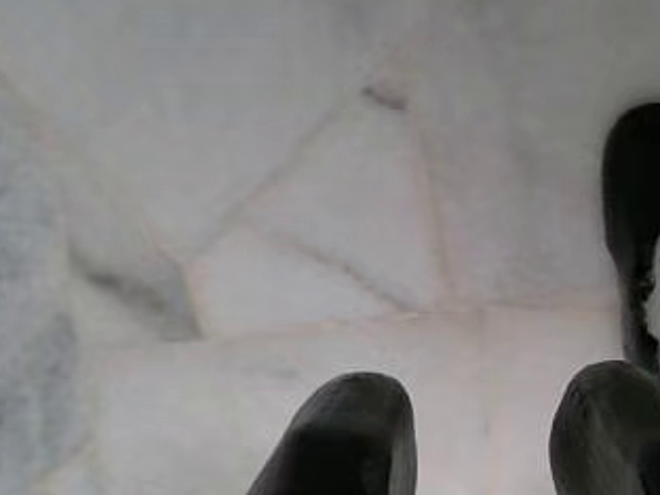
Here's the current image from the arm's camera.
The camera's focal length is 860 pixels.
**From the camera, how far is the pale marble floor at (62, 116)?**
The depth is 70.4 cm.

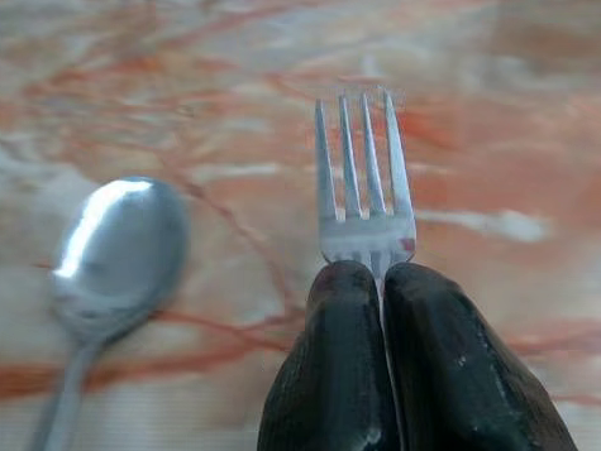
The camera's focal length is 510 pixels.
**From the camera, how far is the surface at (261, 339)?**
The depth is 14.3 cm.

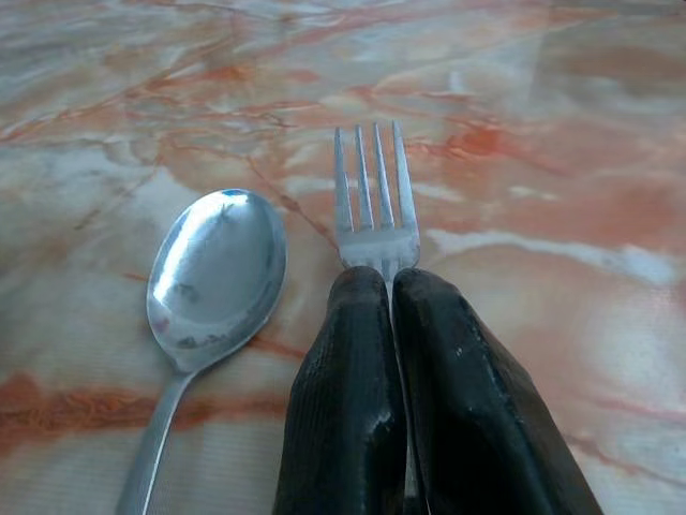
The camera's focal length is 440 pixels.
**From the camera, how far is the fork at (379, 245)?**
The depth is 13.8 cm.

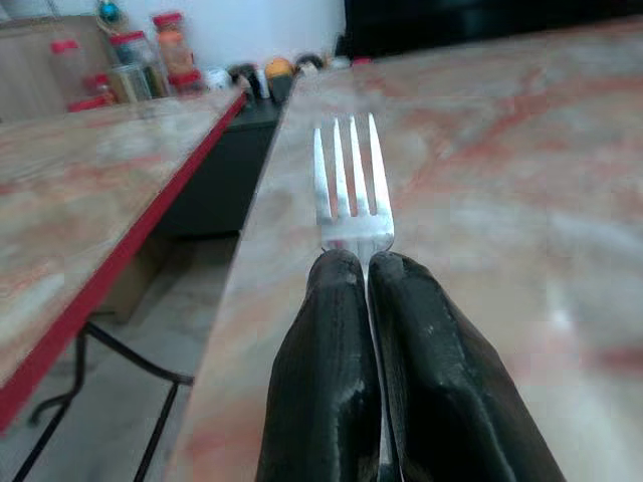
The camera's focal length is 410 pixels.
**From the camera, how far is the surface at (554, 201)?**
The depth is 28.1 cm.

